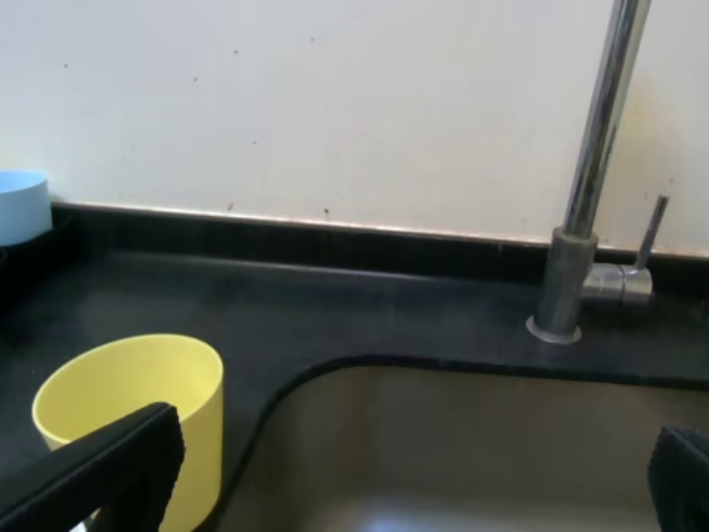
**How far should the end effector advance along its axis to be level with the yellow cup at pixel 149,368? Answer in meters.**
0.131 m

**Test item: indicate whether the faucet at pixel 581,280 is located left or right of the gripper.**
right

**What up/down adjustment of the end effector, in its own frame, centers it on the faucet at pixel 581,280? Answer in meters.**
down 0.112 m

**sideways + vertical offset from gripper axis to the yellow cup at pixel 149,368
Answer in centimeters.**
left 14.6 cm, then down 9.3 cm

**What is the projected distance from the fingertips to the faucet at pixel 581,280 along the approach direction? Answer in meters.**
0.267 m

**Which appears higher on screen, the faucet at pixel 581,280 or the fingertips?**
the faucet at pixel 581,280

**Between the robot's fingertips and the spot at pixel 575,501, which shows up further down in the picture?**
the spot at pixel 575,501

